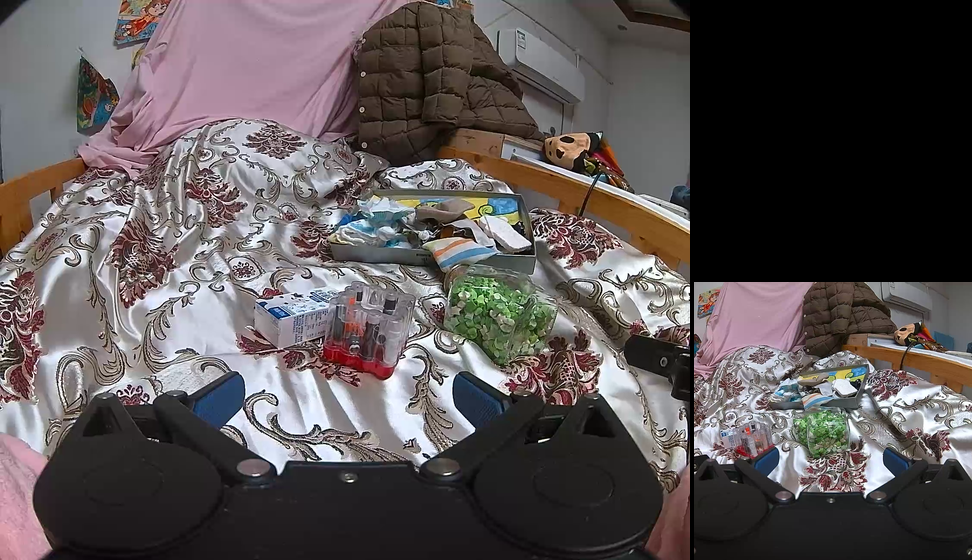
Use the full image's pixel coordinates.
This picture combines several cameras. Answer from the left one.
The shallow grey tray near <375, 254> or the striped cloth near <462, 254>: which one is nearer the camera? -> the striped cloth
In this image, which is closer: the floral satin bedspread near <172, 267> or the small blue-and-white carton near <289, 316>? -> the small blue-and-white carton
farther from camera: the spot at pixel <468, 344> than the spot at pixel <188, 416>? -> yes
